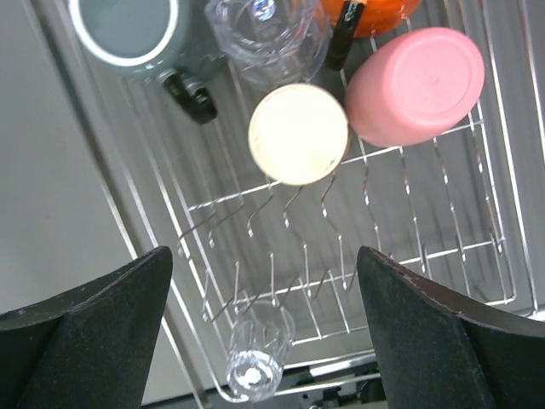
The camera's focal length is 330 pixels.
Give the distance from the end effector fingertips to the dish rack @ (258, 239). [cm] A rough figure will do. 21
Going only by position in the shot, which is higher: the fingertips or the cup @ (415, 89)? the cup @ (415, 89)
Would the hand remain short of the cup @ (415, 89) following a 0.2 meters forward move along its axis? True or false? false
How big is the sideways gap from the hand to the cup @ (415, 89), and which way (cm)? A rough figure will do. right 8
